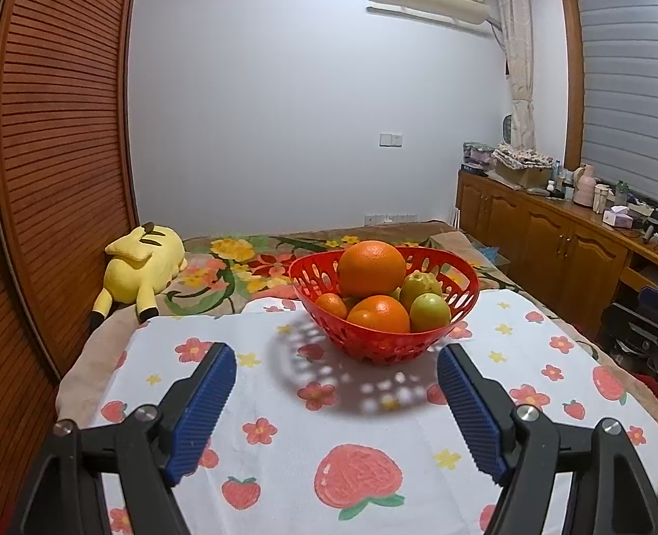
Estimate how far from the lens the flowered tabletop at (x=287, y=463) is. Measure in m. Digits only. 0.26
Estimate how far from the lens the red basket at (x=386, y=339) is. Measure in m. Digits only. 0.31
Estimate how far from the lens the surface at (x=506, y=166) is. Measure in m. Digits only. 1.68
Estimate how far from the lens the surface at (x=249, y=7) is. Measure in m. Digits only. 1.54
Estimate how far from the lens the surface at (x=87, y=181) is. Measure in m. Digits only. 0.77
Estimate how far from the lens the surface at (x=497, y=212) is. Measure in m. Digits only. 1.88
